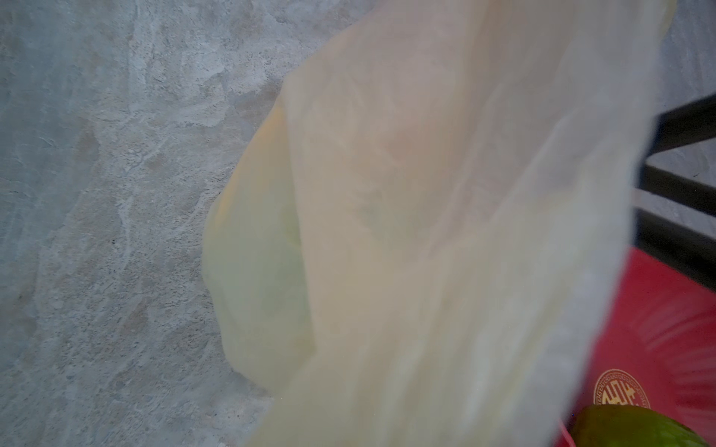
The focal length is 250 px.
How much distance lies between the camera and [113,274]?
16.3 cm

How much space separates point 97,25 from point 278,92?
0.148 m

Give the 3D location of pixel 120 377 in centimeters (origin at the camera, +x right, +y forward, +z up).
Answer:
(-13.8, 15.1, -8.3)

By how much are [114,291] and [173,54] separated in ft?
0.592

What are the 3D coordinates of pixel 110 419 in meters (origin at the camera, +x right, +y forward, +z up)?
(-0.139, 0.145, -0.103)

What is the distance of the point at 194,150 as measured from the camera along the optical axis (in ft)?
0.631

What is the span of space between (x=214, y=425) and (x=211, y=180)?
0.502ft

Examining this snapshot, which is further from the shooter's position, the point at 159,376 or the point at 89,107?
the point at 89,107

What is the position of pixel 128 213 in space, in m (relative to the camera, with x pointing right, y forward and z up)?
(-0.153, 0.173, 0.012)

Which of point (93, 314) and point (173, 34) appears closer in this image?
point (93, 314)

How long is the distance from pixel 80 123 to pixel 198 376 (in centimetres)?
19.0

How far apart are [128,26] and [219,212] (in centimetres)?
17.2

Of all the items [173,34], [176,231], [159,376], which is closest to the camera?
[159,376]

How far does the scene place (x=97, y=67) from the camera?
194 mm

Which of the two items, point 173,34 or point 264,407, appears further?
point 173,34

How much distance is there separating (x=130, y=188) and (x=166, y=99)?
73 mm

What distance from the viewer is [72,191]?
17.0cm

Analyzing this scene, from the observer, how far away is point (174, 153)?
0.189 metres

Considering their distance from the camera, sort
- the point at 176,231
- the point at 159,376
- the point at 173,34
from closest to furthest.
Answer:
the point at 159,376
the point at 176,231
the point at 173,34

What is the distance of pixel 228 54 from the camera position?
0.218 metres

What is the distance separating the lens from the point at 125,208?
0.571 ft

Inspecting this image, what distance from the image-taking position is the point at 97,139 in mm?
181

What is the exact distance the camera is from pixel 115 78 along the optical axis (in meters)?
0.195
